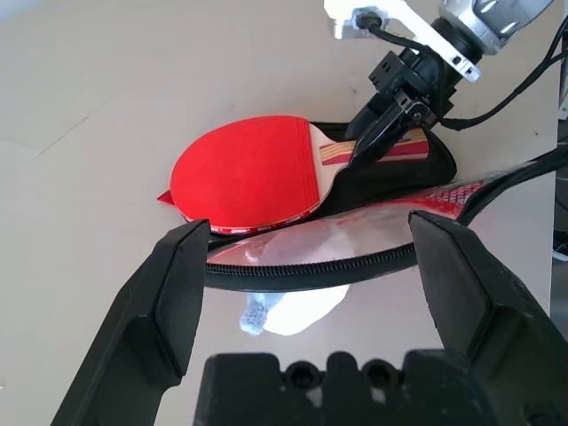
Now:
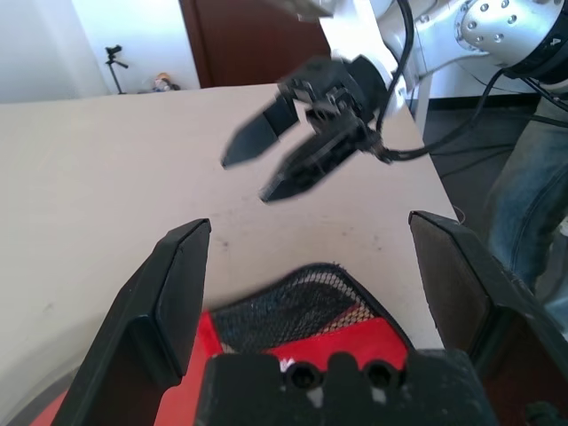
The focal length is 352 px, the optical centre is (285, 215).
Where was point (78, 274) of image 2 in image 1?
[254, 104]
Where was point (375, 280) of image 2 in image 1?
[460, 141]
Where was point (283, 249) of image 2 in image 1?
hidden
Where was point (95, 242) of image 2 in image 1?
[265, 88]
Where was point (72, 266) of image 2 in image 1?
[250, 99]
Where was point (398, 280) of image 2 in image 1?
[478, 145]
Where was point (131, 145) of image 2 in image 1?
[294, 29]
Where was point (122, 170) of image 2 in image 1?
[286, 46]
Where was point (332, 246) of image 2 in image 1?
hidden
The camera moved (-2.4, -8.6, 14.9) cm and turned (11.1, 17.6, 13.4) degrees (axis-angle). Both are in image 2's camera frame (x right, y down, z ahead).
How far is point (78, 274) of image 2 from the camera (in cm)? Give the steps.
Match in image 1: (254, 104)
Lens distortion: small
Corrected for the turn = (254, 104) rotated by (-11.1, -17.6, -13.4) degrees = (124, 193)
Shift in y = 193 − 274 = -81 px
Pixels from centre = 193 − 215 = -22 px
Depth = (focal length × move down − pixels from centre × move ahead) ÷ shift = (352 × (-8.6) − (-22) × 14.9) ÷ (-81) = (-3027.2 − (-327.8)) ÷ (-81) = -2699.4 ÷ (-81) = 33.3 cm
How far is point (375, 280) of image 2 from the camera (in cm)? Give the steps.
Match in image 1: (460, 141)
Lens distortion: small
Corrected for the turn = (460, 141) rotated by (-11.1, -17.6, -13.4) degrees = (326, 191)
Shift in y = 191 − 280 = -89 px
Pixels from centre = 191 − 215 = -24 px
Depth = (focal length × move down − pixels from centre × move ahead) ÷ shift = (352 × (-8.6) − (-24) × 14.9) ÷ (-89) = (-3027.2 − (-357.6)) ÷ (-89) = -2669.6 ÷ (-89) = 30.0 cm
